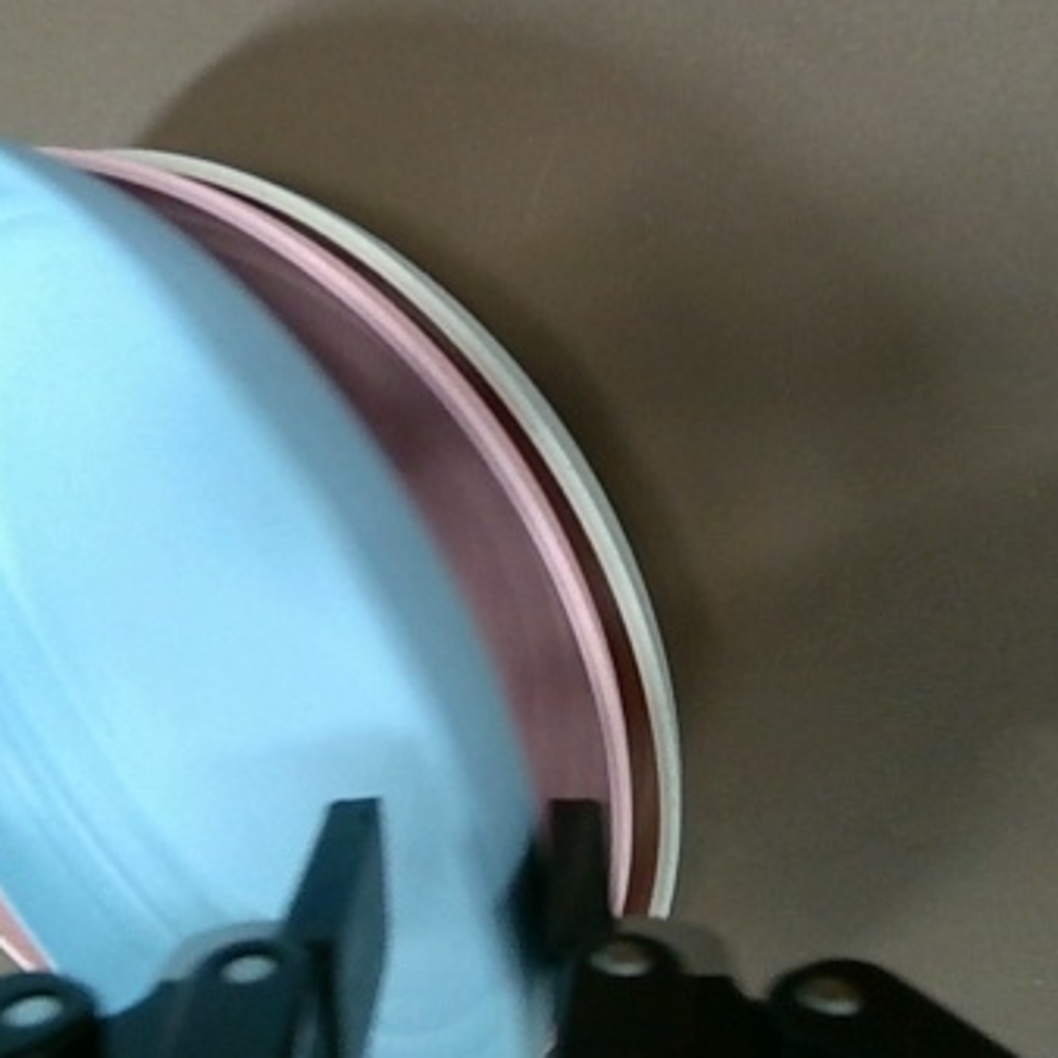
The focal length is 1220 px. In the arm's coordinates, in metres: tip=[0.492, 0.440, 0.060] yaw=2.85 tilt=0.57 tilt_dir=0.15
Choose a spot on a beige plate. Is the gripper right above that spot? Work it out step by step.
Beige plate: at (611, 580)
Where the gripper would land: (564, 754)
Error right in the picture ≈ 0.004 m
Error up in the picture ≈ 0.028 m
Picture right, in the arm's axes = (cos(yaw), sin(yaw)) = (cos(2.85), sin(2.85)) = (-0.958, 0.287)
Picture up, in the arm's axes = (-sin(yaw), cos(yaw)) = (-0.287, -0.958)
Move = error right · picture right + error up · picture up = 0.004 · (-0.958, 0.287) + 0.028 · (-0.287, -0.958) = (-0.012, -0.026) m
New position = tip + move = (0.492, 0.440) + (-0.012, -0.026) = (0.480, 0.414) m
Distance to move = √((-0.012)² + (-0.026)²) = 0.029 m
Lined up (within 0.02 m)? 0.029 ≥ 0.02, so no
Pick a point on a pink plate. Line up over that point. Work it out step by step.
Pink plate: at (486, 533)
Where the gripper would land: (564, 754)
Error right in the picture ≈ -0.015 m
Error up in the picture ≈ 0.033 m
Picture right, in the arm's axes = (cos(yaw), sin(yaw)) = (cos(2.85), sin(2.85)) = (-0.958, 0.287)
Picture up, in the arm's axes = (-sin(yaw), cos(yaw)) = (-0.287, -0.958)
Move = error right · picture right + error up · picture up = -0.015 · (-0.958, 0.287) + 0.033 · (-0.287, -0.958) = (0.005, -0.036) m
New position = tip + move = (0.492, 0.440) + (0.005, -0.036) = (0.497, 0.404) m
Distance to move = √(0.005² + (-0.036)²) = 0.036 m
Lined up before moving (within 0.02 m)? 0.036 ≥ 0.02, so no
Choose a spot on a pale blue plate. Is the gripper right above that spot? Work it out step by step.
Pale blue plate: at (129, 580)
Where the gripper would land: (564, 754)
Error right in the picture ≈ -0.085 m
Error up in the picture ≈ 0.012 m
Picture right, in the arm's axes = (cos(yaw), sin(yaw)) = (cos(2.85), sin(2.85)) = (-0.958, 0.287)
Picture up, in the arm's axes = (-sin(yaw), cos(yaw)) = (-0.287, -0.958)
Move = error right · picture right + error up · picture up = -0.085 · (-0.958, 0.287) + 0.012 · (-0.287, -0.958) = (0.078, -0.036) m
New position = tip + move = (0.492, 0.440) + (0.078, -0.036) = (0.570, 0.404) m
Distance to move = √(0.078² + (-0.036)²) = 0.086 m
Lined up (within 0.02 m)? 0.086 ≥ 0.02, so no
